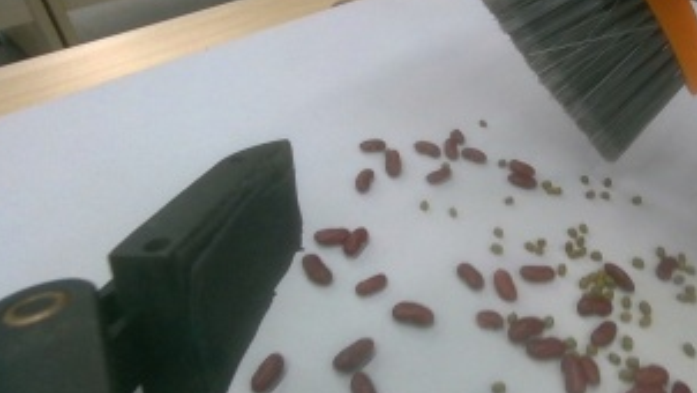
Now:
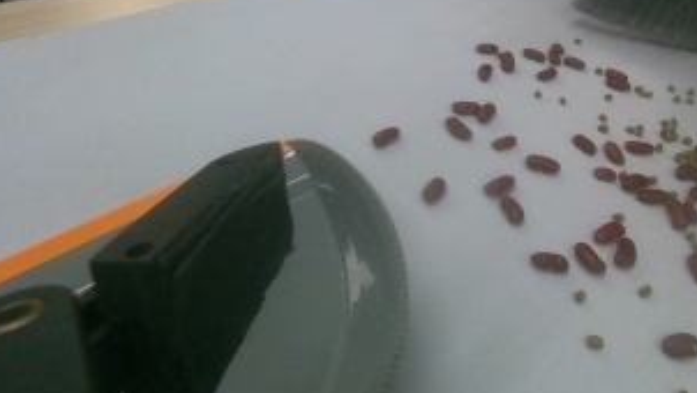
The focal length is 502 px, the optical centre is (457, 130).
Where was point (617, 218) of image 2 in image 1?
[497, 390]
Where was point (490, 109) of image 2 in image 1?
[361, 236]
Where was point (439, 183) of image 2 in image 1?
[276, 362]
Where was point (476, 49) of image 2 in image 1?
[360, 148]
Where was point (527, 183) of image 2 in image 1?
[390, 346]
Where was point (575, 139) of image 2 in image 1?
[460, 270]
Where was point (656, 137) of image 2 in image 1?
[560, 254]
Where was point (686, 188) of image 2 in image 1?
[588, 330]
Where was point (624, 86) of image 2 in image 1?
[529, 182]
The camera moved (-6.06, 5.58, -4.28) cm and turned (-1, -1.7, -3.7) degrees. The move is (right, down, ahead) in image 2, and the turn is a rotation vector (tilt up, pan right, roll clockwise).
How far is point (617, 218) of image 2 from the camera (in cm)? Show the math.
Match in image 1: (497, 390)
Lens distortion: small
With the camera's turn undone = (497, 390) rotated by (1, 1.7, 3.7) degrees = (495, 382)
Shift in y = 382 - 218 = 164 px
Pixels from centre = 382 - 130 = 252 px
Depth = (focal length * move down - pixels from centre * move ahead) / shift = (502 * 5.58 - 252 * (-4.28)) / 164 = (2801.16 - (-1078.56)) / 164 = 3879.72 / 164 = 23.7 cm
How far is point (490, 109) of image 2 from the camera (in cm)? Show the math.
Match in image 1: (361, 236)
Lens distortion: small
With the camera's turn undone = (361, 236) rotated by (1, 1.7, 3.7) degrees = (370, 220)
Shift in x = 370 - 490 = -120 px
Pixels from centre = 370 - 457 = -87 px
Depth = (focal length * move right - pixels from centre * move ahead) / shift = (502 * (-6.06) - (-87) * (-4.28)) / (-120) = (-3042.12 - 372.36) / (-120) = -3414.48 / (-120) = 28.5 cm
